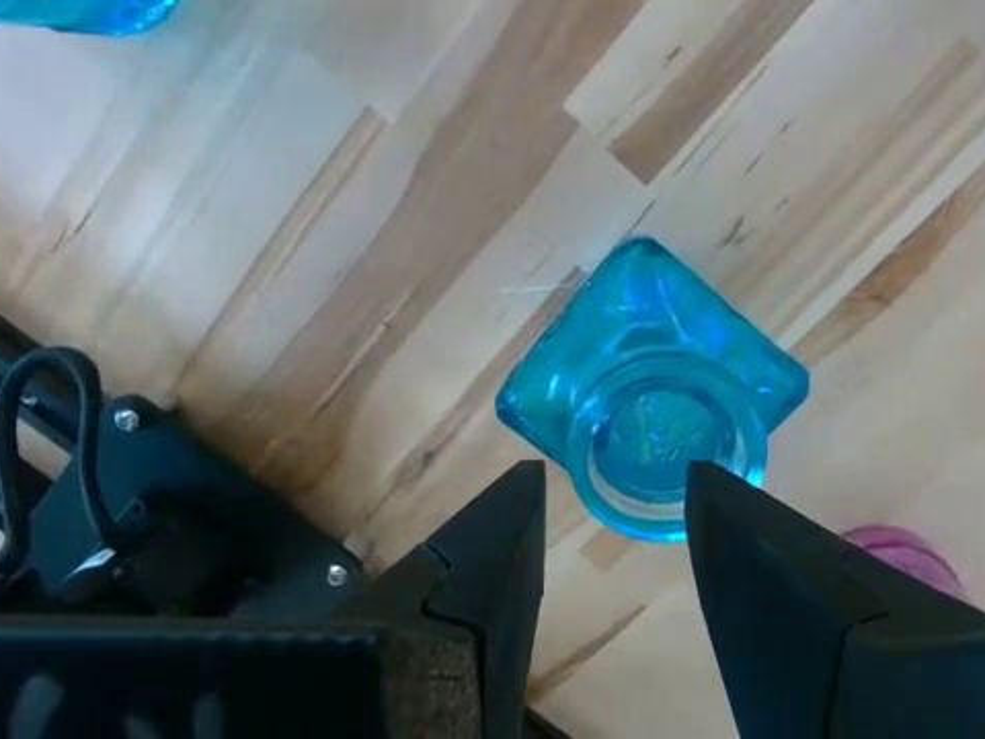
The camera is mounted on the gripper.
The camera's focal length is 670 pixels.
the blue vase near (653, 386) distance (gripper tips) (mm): 49
